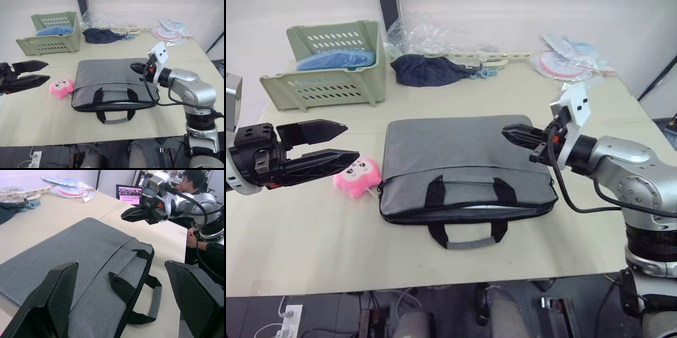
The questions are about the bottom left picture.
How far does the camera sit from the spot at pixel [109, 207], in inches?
28.8 inches
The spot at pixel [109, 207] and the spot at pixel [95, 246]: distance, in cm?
41.6 centimetres
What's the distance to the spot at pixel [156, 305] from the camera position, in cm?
33.0 centimetres
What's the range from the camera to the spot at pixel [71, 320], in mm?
227 millimetres
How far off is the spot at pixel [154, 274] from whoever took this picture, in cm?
41.6 centimetres
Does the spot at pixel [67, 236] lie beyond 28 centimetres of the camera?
yes
